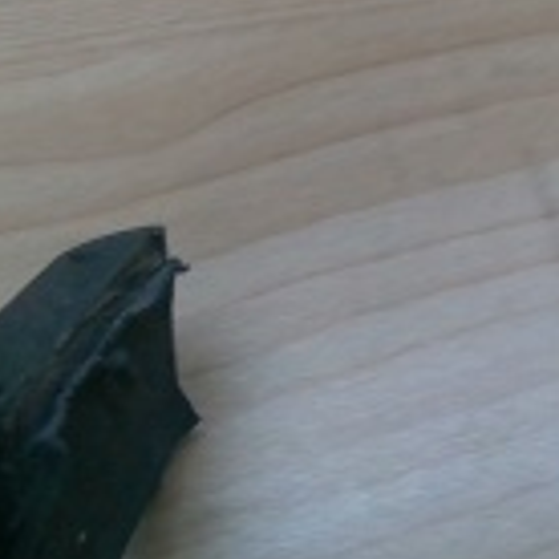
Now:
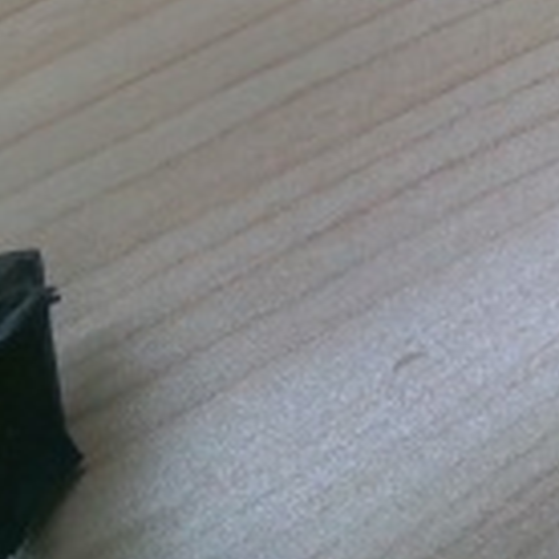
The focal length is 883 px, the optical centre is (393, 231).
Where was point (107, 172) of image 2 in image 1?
out of view
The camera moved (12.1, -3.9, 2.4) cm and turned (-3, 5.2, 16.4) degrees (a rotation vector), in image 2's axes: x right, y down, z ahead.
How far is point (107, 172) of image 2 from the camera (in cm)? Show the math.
Same point in image 1: out of view, so can't triangulate
Depth by eye ≈ 11.3 cm
